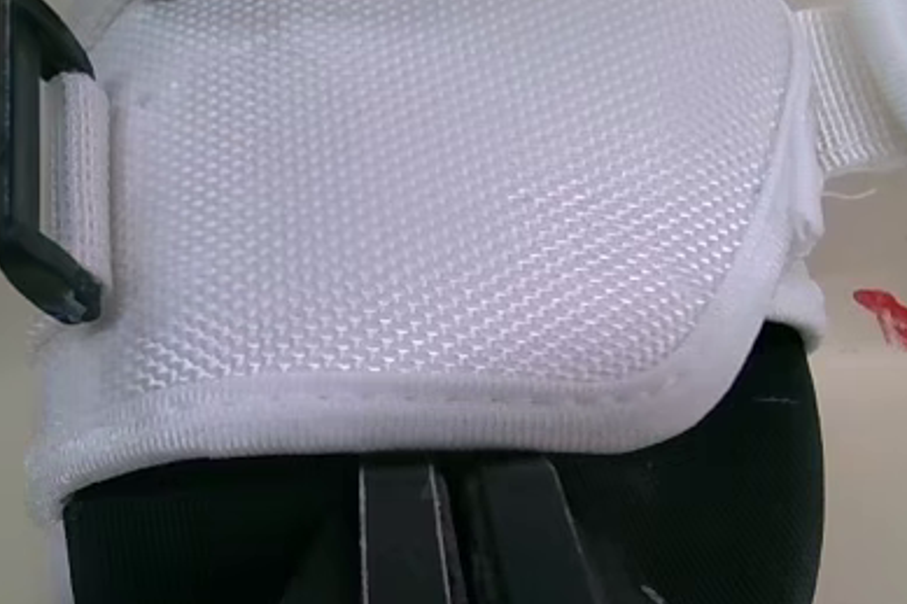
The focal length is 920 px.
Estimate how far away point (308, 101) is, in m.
0.099
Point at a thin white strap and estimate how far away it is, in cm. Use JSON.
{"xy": [863, 138], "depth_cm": 10.7}
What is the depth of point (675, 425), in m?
0.086
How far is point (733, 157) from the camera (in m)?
0.097
